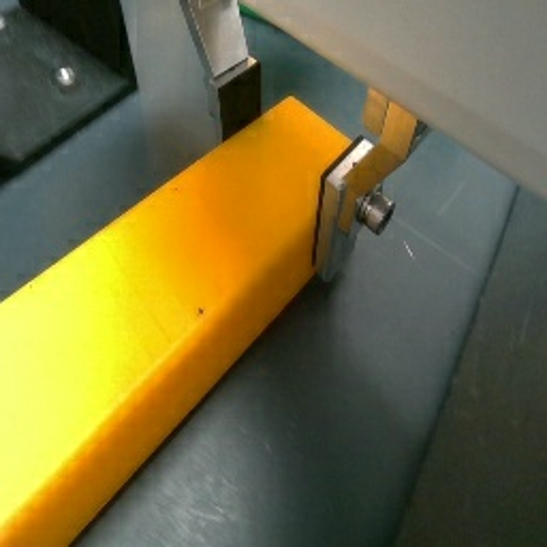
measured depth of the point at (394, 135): 0.093 metres
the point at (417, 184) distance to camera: 0.179 metres
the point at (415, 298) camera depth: 0.145 metres
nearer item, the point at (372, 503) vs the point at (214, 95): the point at (372, 503)
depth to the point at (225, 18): 0.123 metres
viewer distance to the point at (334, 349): 0.133 metres
